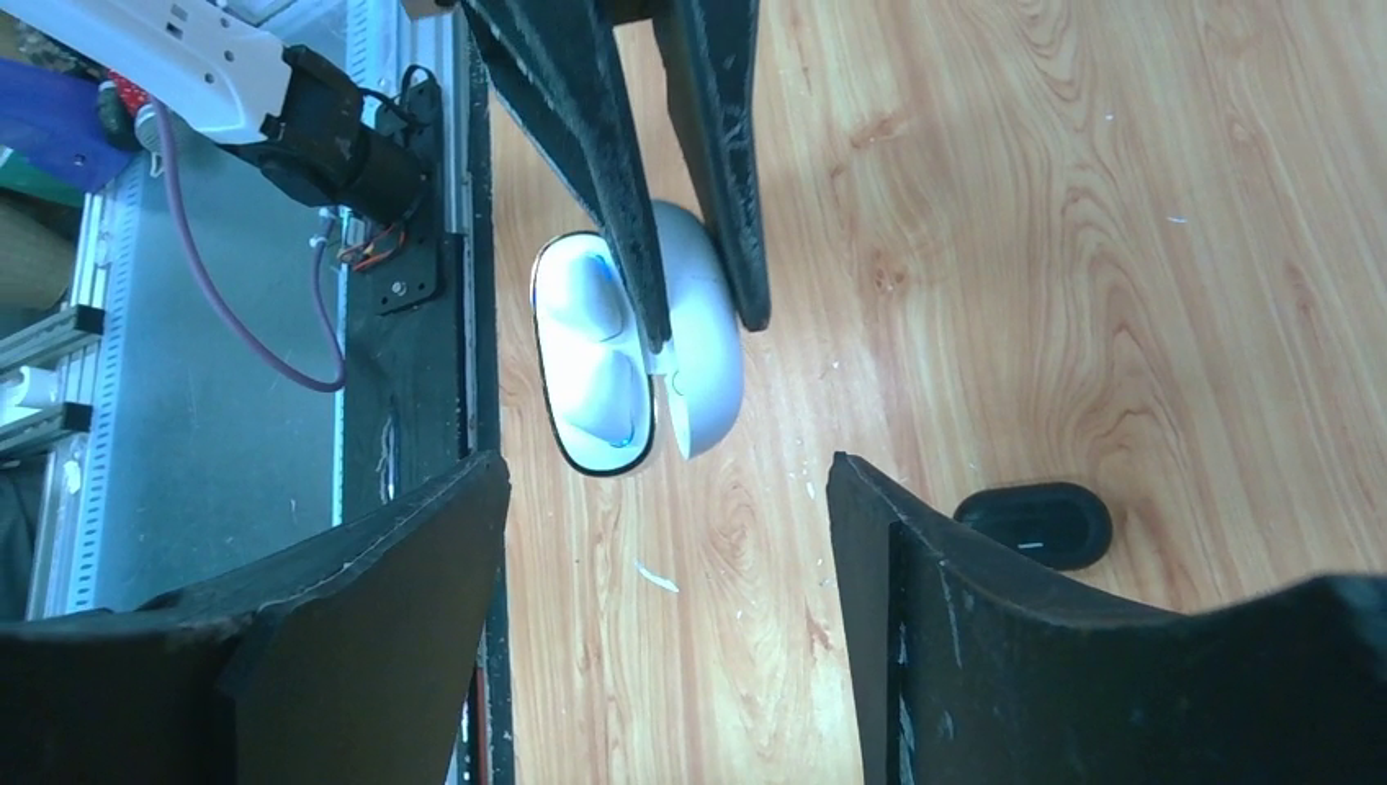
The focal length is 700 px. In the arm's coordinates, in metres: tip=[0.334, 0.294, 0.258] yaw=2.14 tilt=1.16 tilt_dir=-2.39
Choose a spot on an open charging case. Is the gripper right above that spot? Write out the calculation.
Open charging case: at (707, 385)
Where the gripper would land: (658, 473)
Error right in the image ≈ 0.020 m
Error up in the image ≈ 0.012 m
Image right, in the arm's axes = (cos(yaw), sin(yaw)) = (cos(2.14), sin(2.14)) = (-0.539, 0.842)
Image up, in the arm's axes = (-sin(yaw), cos(yaw)) = (-0.842, -0.539)
Move = error right × image right + error up × image up = 0.020 × (-0.539, 0.842) + 0.012 × (-0.842, -0.539) = (-0.021, 0.010) m
New position = tip + move = (0.334, 0.294) + (-0.021, 0.010) = (0.313, 0.304) m
Distance to move = √((-0.021)² + 0.010²) = 0.023 m
Lined up (within 0.02 m)? 0.023 ≥ 0.02, so no
